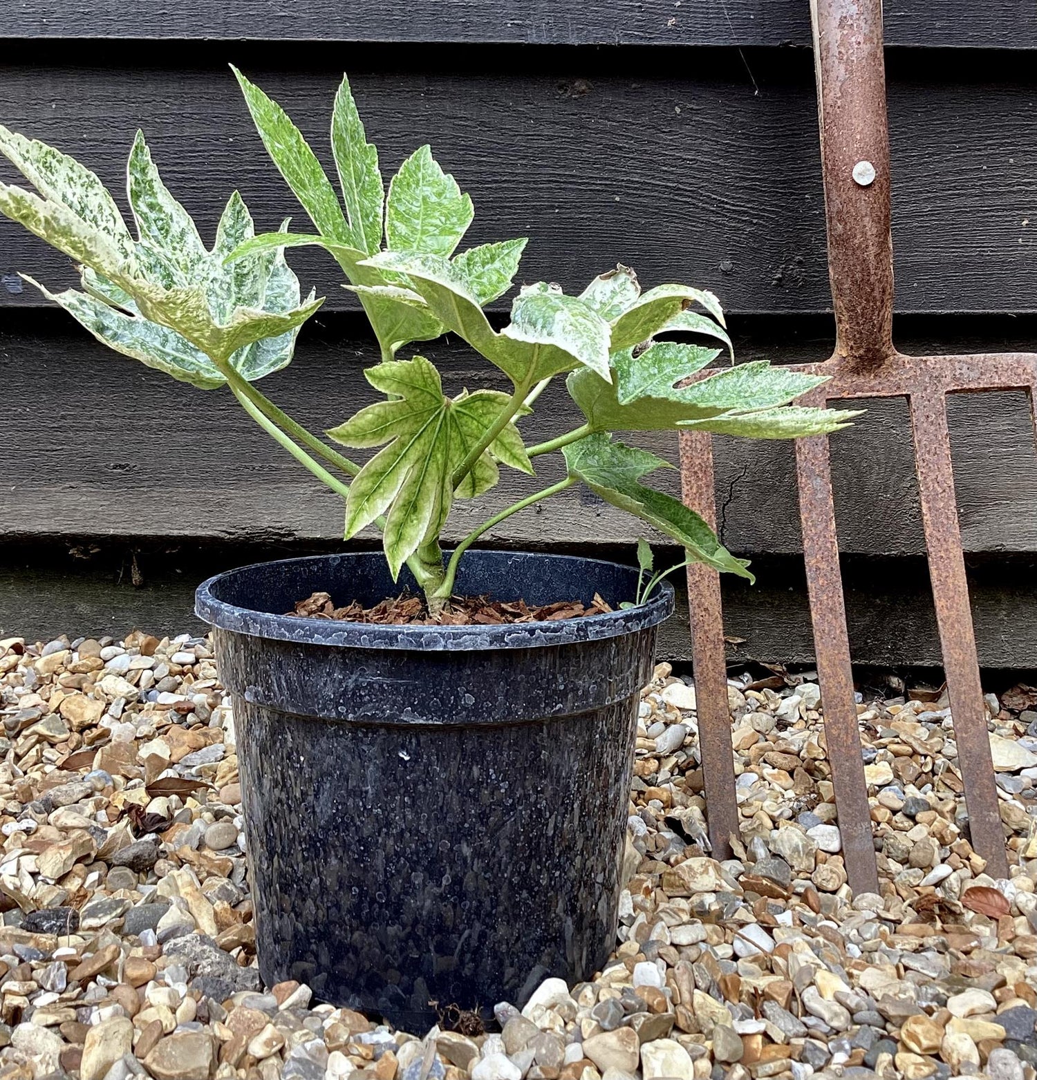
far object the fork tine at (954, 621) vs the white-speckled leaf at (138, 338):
The fork tine.
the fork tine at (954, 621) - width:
1.9 cm.
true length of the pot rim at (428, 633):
21.3 cm.
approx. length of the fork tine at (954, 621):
29.9 cm.
